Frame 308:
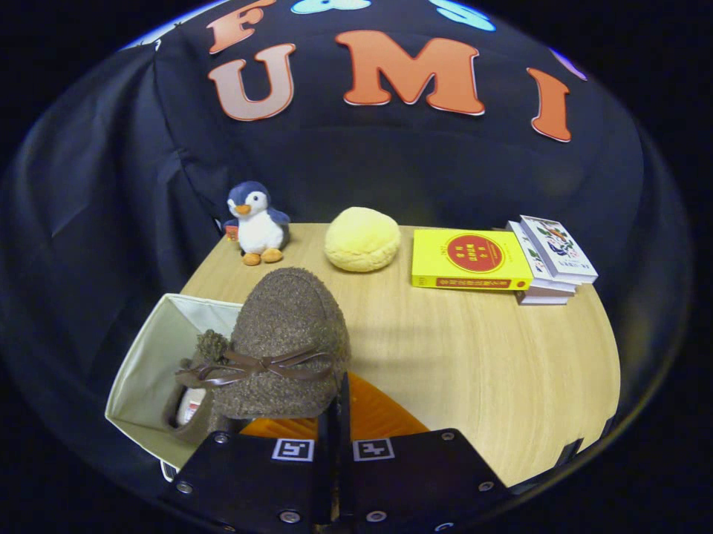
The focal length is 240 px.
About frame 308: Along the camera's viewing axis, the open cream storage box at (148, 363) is 0.227 m out.
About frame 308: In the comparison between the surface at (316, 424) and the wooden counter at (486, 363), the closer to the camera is the surface at (316, 424).
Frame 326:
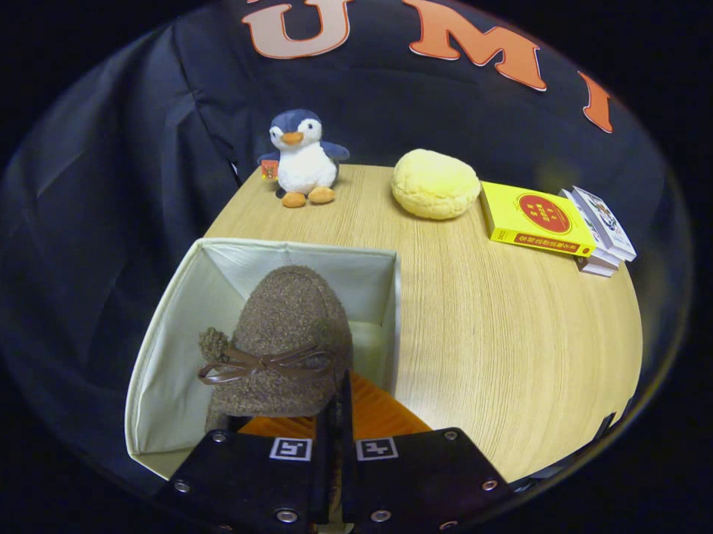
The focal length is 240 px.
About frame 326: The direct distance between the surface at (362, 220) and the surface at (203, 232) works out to 0.684 m.
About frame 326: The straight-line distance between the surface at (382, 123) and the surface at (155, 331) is 0.701 m.
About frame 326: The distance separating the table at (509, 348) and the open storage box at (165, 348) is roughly 0.412 m.
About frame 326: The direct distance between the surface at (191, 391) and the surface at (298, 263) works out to 0.193 m.
